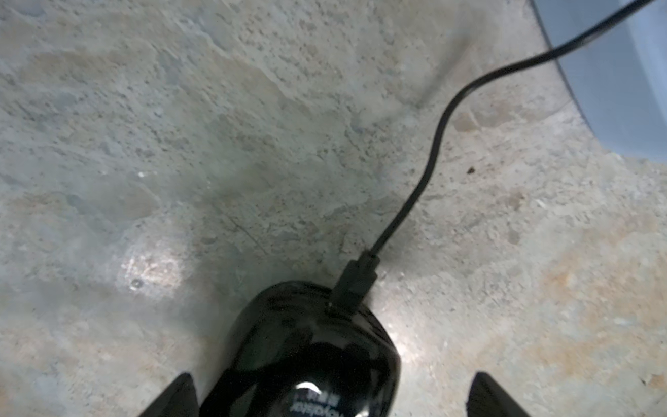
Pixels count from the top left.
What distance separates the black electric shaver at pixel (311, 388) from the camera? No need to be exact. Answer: Approx. 3 inches
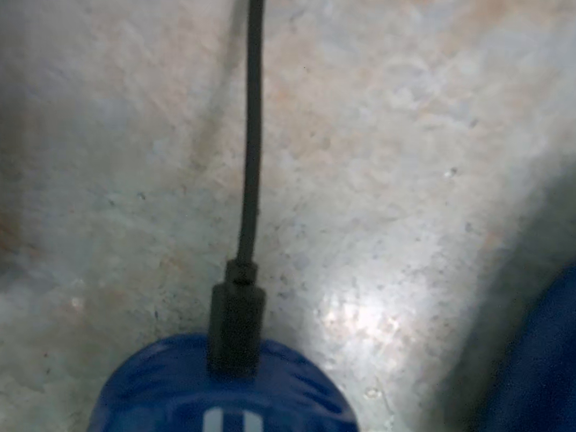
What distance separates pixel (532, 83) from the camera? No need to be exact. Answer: Approx. 3 inches
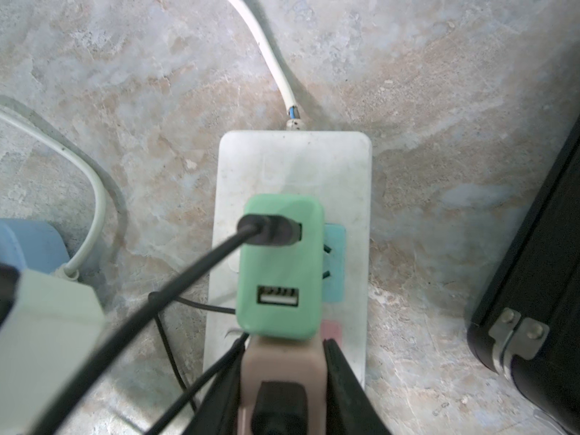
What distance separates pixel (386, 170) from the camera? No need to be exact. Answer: Approx. 6 inches
